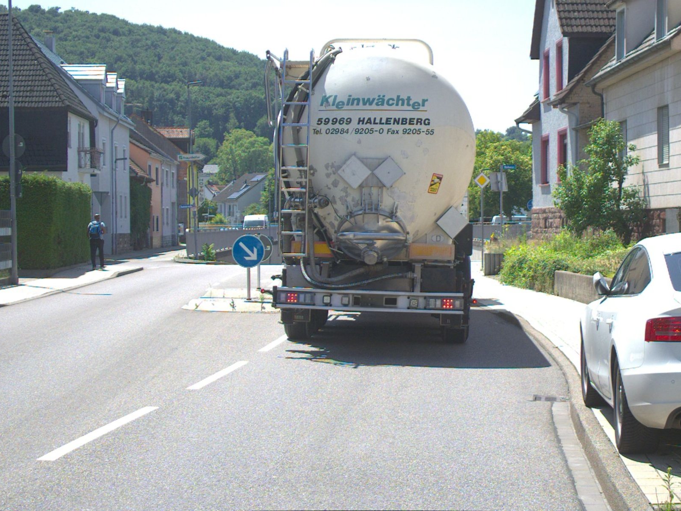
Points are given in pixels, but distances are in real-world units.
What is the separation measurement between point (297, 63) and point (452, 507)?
33.3 ft

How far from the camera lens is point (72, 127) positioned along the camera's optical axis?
64.8 m

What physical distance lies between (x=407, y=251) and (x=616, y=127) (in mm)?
19285

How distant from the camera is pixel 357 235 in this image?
16.9m

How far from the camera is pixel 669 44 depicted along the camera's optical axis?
33.5m

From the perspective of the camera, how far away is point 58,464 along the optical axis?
30.6 ft

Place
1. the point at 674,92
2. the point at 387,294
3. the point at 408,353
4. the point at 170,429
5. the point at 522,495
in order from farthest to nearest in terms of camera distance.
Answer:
the point at 674,92
the point at 408,353
the point at 387,294
the point at 170,429
the point at 522,495

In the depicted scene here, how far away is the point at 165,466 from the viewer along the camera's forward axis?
9317 millimetres

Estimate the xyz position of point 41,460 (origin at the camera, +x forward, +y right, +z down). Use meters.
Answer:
(9.53, -1.95, 1.33)

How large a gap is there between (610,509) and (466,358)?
9.60m

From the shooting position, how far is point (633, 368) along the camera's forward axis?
870cm

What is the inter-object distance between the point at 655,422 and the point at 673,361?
0.40 m

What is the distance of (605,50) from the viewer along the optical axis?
1777 inches

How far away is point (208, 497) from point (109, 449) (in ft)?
6.16

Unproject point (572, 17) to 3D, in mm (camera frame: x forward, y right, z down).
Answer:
(45281, 7214, -7360)

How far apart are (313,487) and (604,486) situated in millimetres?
1796

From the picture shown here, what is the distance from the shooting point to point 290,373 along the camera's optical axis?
614 inches

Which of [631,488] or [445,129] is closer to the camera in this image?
[631,488]

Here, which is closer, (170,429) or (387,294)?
(170,429)

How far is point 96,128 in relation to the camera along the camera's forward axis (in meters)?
71.4

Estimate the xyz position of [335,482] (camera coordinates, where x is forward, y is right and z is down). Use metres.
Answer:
(8.84, -0.03, 1.37)

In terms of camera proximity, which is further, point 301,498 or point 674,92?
point 674,92

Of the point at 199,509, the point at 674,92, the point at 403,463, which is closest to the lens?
the point at 199,509
